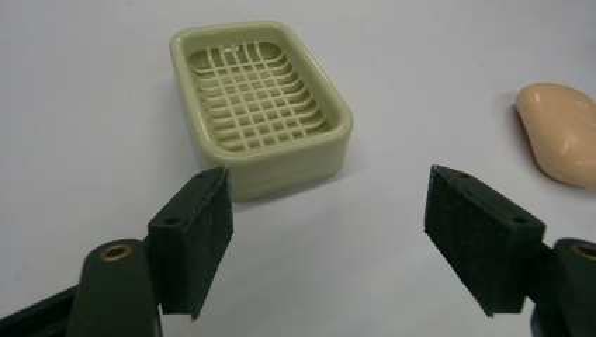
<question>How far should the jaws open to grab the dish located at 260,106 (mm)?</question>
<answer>~84 millimetres</answer>
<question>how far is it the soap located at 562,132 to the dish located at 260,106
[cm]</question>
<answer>~19.5 centimetres</answer>
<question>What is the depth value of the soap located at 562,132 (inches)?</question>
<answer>~7.7 inches</answer>
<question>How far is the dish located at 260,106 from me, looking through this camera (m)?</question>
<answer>~0.188 metres</answer>
